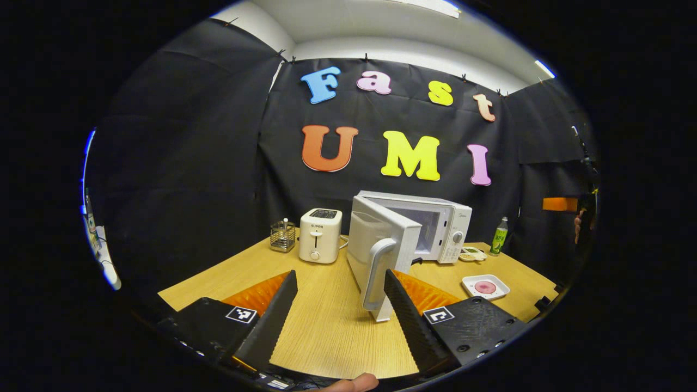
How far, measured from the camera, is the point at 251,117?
73.8 centimetres

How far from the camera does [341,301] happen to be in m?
0.321

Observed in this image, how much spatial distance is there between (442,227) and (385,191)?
42.2 centimetres

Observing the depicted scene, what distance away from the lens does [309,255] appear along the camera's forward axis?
19.24 inches

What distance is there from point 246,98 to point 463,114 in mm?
1294

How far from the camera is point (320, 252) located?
1.608 feet

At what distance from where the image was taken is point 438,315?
0.061 meters

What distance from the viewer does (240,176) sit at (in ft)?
2.518

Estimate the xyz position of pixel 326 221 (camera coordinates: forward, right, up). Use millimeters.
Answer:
(489, -57, -75)

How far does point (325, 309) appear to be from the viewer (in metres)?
0.289

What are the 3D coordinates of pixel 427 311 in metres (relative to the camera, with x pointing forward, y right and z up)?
(0.068, 0.044, -0.070)

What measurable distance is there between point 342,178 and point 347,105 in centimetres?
49.4

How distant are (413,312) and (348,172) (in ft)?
2.805

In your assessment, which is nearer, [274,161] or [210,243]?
[210,243]

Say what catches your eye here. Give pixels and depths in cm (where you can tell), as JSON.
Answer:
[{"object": "plate", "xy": [484, 286]}, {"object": "white microwave", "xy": [441, 226], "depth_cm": 51.5}, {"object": "wooden table", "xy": [326, 326], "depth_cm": 23.6}, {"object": "wire utensil holder", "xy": [282, 236]}, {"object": "white toaster", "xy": [320, 234], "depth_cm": 47.7}]

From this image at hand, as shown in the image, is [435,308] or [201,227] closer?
[435,308]

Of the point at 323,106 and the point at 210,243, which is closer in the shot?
the point at 210,243

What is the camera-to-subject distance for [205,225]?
0.593m
